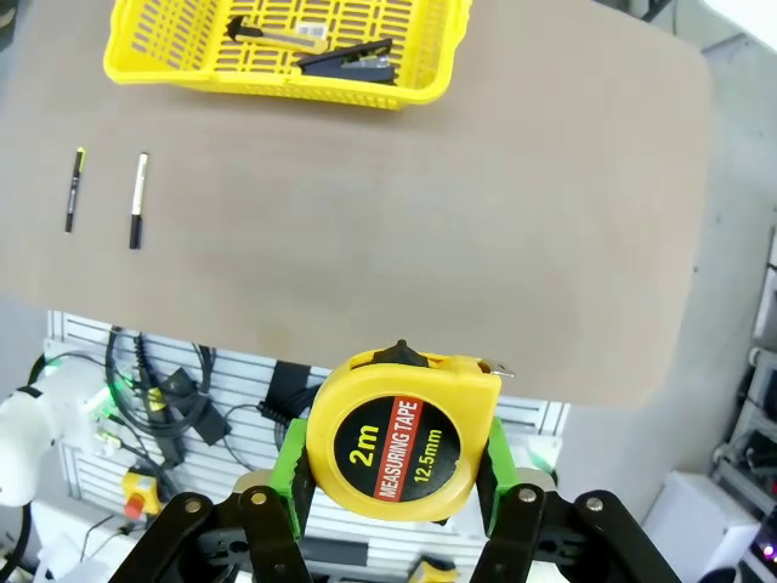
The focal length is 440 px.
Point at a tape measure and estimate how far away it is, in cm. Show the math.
Position in the image: (398, 437)
Opposite edges: (314, 400), (480, 456)
Size in the image = sqrt((480 - 314)**2 + (456 - 400)**2) = 175 px
Physical size ~ 5.1 cm
Distance from the camera = focal length * physical size / size in the image = 440 * 5.1 / 175 = 12.8 cm
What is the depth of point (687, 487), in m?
1.506
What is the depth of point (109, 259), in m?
0.559
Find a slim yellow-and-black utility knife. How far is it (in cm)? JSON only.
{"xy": [278, 35], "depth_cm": 49.0}
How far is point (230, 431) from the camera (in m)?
0.760
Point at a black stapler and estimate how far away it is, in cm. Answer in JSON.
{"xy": [346, 57], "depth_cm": 48.4}
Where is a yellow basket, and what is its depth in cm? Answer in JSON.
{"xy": [281, 79], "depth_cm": 34.3}
